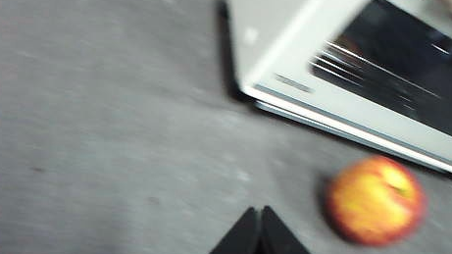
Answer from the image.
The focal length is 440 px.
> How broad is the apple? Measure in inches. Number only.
3.1
